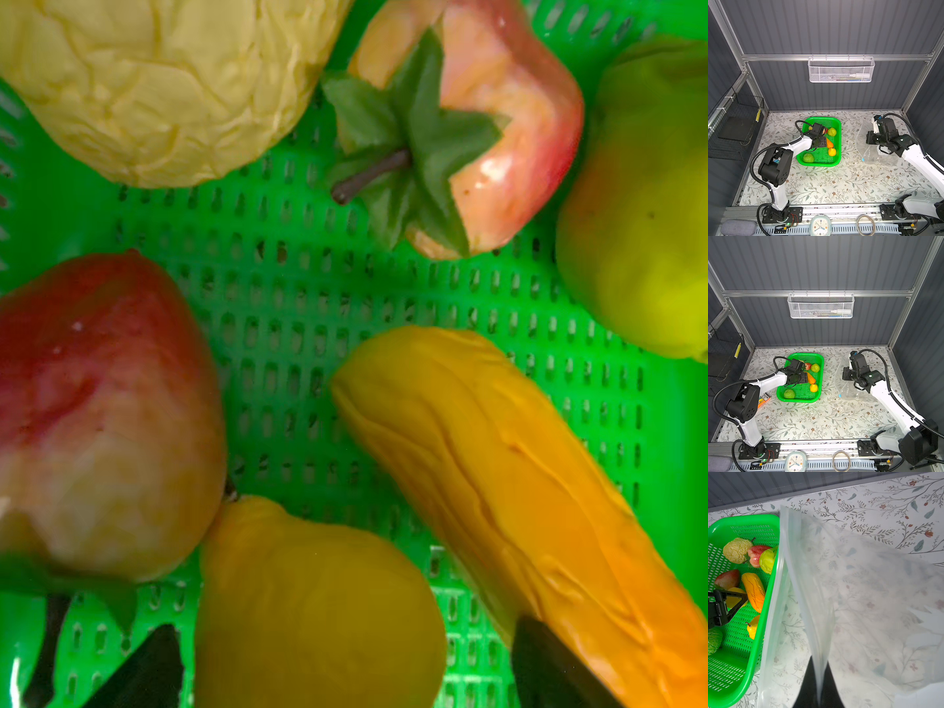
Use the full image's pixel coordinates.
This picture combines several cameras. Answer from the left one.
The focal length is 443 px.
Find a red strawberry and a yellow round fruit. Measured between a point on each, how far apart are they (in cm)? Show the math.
Red strawberry: pixel (59, 423), depth ~ 7.5 cm
Yellow round fruit: pixel (316, 650), depth ~ 8.2 cm
Offset across the image ~ 5.9 cm
Depth offset = 8.2 - 7.5 = 0.7 cm
Total distance = sqrt(offset across the image**2 + depth offset**2) = sqrt(5.9**2 + 0.7**2) = 5.9 cm
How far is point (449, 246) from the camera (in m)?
0.102
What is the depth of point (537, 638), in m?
0.086
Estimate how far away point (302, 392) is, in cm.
13.0
